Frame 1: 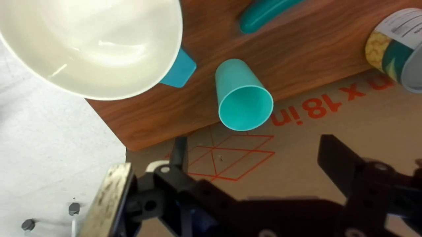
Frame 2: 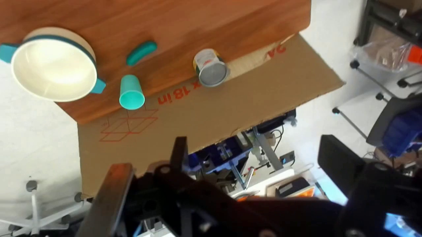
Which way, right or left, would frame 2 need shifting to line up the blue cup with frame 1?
Right
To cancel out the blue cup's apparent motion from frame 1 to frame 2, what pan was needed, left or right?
Left
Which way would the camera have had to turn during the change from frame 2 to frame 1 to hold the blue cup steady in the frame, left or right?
Right
